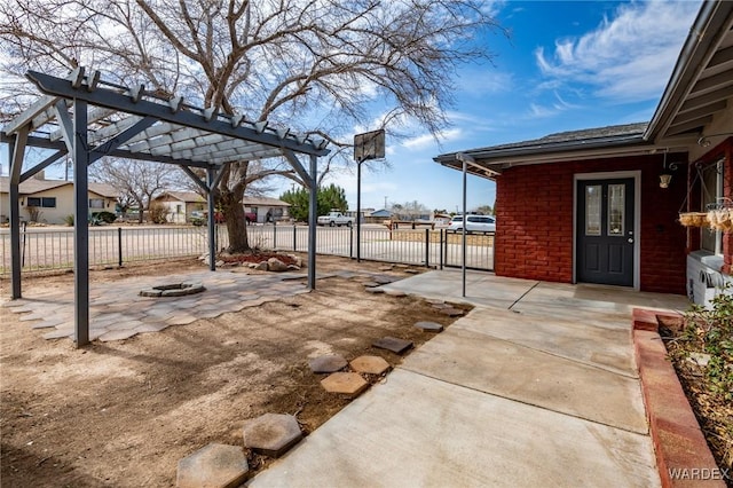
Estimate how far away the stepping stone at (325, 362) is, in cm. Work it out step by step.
Edges: (308, 365), (347, 362)
Physical size ≈ 34.9 cm
Size in pixels = √((347 - 308)² + (365 - 362)²) = 39 px
Focal length ≈ 350 px
Depth = focal length × physical size / size in pixels = 350 × 34.9 / 39 = 313.2 cm
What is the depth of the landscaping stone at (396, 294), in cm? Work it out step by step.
Edges: (385, 291), (407, 295)
Physical size ≈ 38.1 cm
Size in pixels = √((407 - 385)² + (295 - 291)²) = 22 px
Depth = focal length × physical size / size in pixels = 350 × 38.1 / 22 = 606.1 cm
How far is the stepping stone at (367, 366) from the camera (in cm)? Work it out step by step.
Edges: (349, 362), (390, 366)
Physical size ≈ 36.0 cm
Size in pixels = √((390 - 349)² + (366 - 362)²) = 41 px
Depth = focal length × physical size / size in pixels = 350 × 36.0 / 41 = 307.3 cm
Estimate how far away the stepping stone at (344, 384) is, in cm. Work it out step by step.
Edges: (320, 384), (368, 384)
Physical size ≈ 37.5 cm
Size in pixels = 368 - 320 = 48 px
Depth = focal length × physical size / size in pixels = 350 × 37.5 / 48 = 273.4 cm
